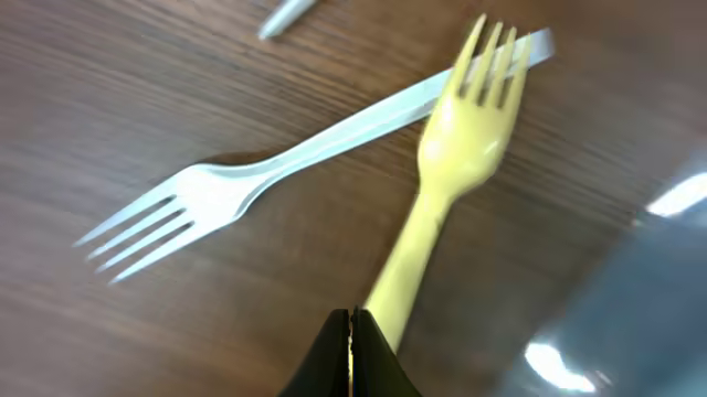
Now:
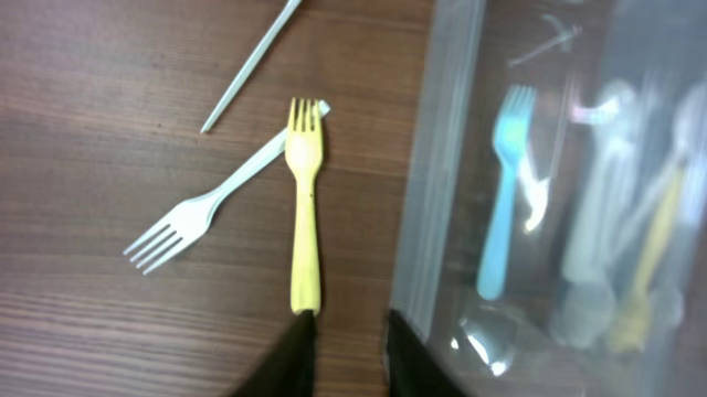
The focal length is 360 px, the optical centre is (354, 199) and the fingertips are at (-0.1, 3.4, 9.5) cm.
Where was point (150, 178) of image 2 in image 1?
[148, 102]
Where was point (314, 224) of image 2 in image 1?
[424, 266]
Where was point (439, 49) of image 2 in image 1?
out of view
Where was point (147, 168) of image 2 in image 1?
[145, 81]
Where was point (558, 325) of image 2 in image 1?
out of view
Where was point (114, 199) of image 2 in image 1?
[80, 121]
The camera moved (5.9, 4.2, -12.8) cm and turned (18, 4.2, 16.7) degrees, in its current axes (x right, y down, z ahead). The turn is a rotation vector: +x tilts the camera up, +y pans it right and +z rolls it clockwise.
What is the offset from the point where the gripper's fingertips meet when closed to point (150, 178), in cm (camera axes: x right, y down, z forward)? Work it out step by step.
Match in image 1: (148, 102)
Lens distortion: small
Without the rotation = (148, 102) rotated by (-18, -4.2, -16.7) degrees = (110, 283)
Parallax in y = 283 − 178 = 105 px
Pixels from centre = 283 − 199 = 84 px
Depth = (focal length × move down − pixels from centre × move ahead) / parallax = (360 × 4.2 − 84 × (-12.8)) / 105 = (1512 − (-1075.2)) / 105 = 2587.2 / 105 = 24.6 cm
Right of the camera = (x − centre x) × depth / focal length = (150 − 354) × 24.6 / 360 = -13.9 cm
Down from the camera = (y − centre y) × depth / focal length = (178 − 199) × 24.6 / 360 = -1.4 cm
Offset = (right, down, depth) − fingertips = (-13.9, -1.4, 24.6) − (-0.1, 3.4, 9.5) = (-13.8, -4.8, 15.1) cm
Would closing now pinch that exact spot? no
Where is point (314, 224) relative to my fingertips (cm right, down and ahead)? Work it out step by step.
Match in image 1: (424, 266)
Lens distortion: small
Without the rotation = (424, 266) rotated by (-18, -4.2, -16.7) degrees = (438, 368)
Parallax in y = 368 − 224 = 144 px
Pixels from centre = 368 − 199 = 169 px
Depth = (focal length × move down − pixels from centre × move ahead) / parallax = (360 × 4.2 − 169 × (-12.8)) / 144 = (1512 − (-2163.2)) / 144 = 3675.2 / 144 = 25.5 cm
Right of the camera = (x − centre x) × depth / focal length = (314 − 354) × 25.5 / 360 = -2.8 cm
Down from the camera = (y − centre y) × depth / focal length = (224 − 199) × 25.5 / 360 = 1.8 cm
Offset = (right, down, depth) − fingertips = (-2.8, 1.8, 25.5) − (-0.1, 3.4, 9.5) = (-2.7, -1.6, 16.0) cm
Would closing now pinch that exact spot? no
